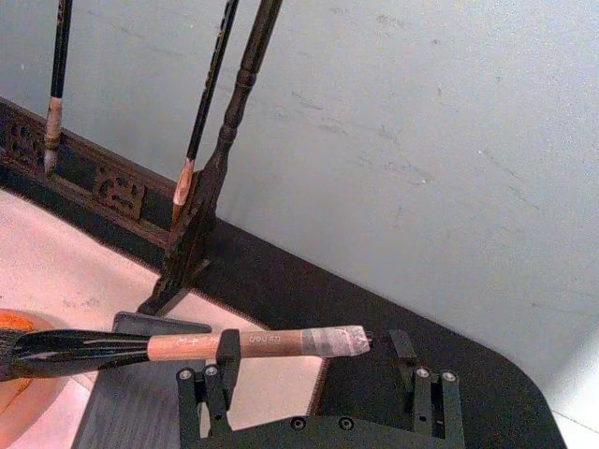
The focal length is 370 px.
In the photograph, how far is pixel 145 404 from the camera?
0.700 feet

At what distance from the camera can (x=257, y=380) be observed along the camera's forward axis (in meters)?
0.29

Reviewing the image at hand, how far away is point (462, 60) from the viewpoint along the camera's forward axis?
0.36 meters

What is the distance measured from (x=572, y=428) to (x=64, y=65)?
640 mm

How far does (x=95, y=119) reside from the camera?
1.643ft

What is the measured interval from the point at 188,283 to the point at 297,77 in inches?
9.88

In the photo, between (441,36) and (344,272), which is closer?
(441,36)

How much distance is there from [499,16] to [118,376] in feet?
1.40

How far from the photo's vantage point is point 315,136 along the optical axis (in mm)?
426

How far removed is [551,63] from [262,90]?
290 millimetres

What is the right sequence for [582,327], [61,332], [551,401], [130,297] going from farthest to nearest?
[551,401]
[582,327]
[130,297]
[61,332]

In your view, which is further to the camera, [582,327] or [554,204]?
[582,327]

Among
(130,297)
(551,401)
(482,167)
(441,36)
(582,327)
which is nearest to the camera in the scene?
(130,297)

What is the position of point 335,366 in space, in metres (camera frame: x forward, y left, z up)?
(0.335, -0.035, -0.129)

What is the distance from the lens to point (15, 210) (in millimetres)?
355

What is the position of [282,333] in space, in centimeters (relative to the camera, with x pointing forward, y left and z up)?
(18.9, 0.8, -5.6)

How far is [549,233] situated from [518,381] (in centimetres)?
16.8

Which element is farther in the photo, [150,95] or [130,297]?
[150,95]

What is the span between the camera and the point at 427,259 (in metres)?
0.44

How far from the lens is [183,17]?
0.42 m

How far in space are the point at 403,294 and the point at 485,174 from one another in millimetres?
173

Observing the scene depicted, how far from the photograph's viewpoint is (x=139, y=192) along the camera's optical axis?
302 millimetres

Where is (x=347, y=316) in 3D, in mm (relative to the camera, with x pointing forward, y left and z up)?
(405, -55, -101)
